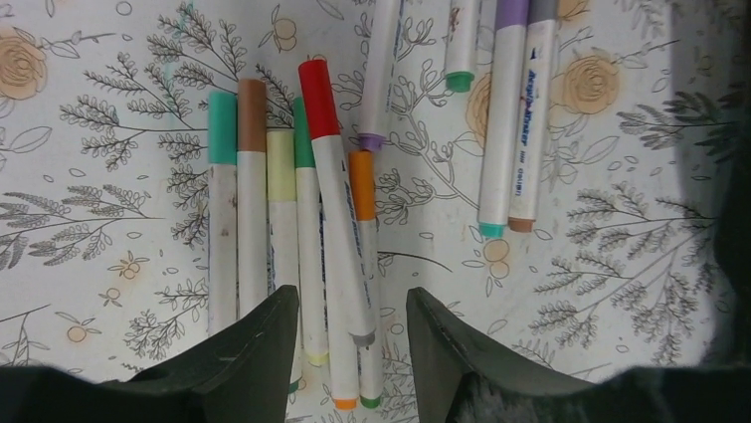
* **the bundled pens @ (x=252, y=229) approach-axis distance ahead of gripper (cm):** 4
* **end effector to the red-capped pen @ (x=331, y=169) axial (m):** 0.06
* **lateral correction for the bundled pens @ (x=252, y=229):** left
